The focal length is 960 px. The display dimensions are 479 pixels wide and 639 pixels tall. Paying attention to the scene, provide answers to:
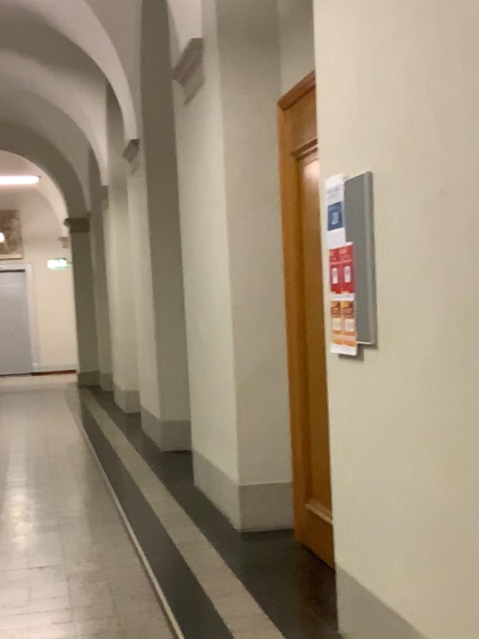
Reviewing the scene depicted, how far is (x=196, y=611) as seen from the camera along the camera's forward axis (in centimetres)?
430

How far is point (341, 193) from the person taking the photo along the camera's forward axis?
3624 millimetres

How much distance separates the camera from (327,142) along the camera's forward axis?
375 cm

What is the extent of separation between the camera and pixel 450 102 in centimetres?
272

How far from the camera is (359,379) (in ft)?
11.8

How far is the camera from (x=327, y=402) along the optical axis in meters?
4.07

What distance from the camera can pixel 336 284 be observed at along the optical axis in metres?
3.72

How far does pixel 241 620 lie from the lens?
414 cm

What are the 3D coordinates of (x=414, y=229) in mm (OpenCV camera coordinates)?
(538, -276, 3009)

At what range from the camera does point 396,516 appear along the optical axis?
3.26 m
